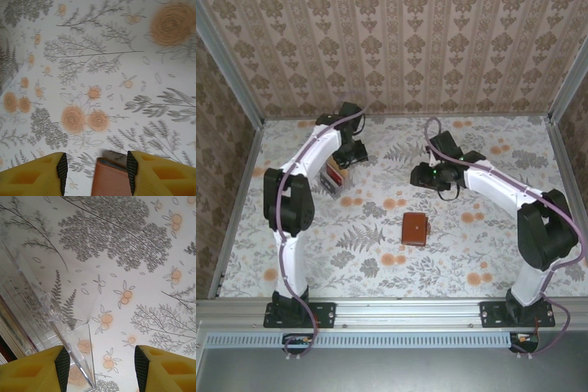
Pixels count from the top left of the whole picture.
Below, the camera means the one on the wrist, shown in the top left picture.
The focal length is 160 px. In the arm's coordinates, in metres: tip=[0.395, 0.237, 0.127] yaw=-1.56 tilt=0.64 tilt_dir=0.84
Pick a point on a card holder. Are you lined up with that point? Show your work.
Card holder: at (110, 181)
Going straight down, the gripper lands at: (140, 125)
Gap right in the image ~ -0.034 m
Gap up in the image ~ -0.071 m
Image right, in the arm's axes = (cos(yaw), sin(yaw)) = (cos(-1.56), sin(-1.56)) = (0.011, -1.000)
Image up, in the arm's axes = (-sin(yaw), cos(yaw)) = (1.000, 0.011)
Move = gap right * image right + gap up * image up = -0.034 * (0.011, -1.000) + (-0.071) * (1.000, 0.011) = (-0.071, 0.033) m
New position = tip + move = (0.395, 0.237) + (-0.071, 0.033) = (0.324, 0.270) m
Length of the move = sqrt((-0.071)**2 + 0.033**2) = 0.078 m
Lined up (within 0.02 m)? 0.078 >= 0.02, so no
